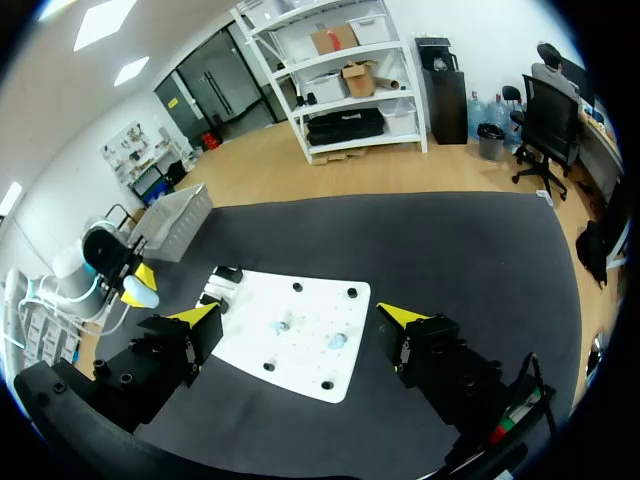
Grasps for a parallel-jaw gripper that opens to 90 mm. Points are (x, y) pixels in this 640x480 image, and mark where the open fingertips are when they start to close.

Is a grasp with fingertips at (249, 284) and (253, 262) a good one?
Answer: No

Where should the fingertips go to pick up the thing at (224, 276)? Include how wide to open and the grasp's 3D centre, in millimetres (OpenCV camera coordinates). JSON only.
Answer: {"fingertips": [[218, 288], [229, 263]], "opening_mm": 55, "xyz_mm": [-153, 78, 368]}

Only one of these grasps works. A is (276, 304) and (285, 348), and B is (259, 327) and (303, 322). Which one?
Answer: B

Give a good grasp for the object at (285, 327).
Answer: [[274, 339], [286, 316]]

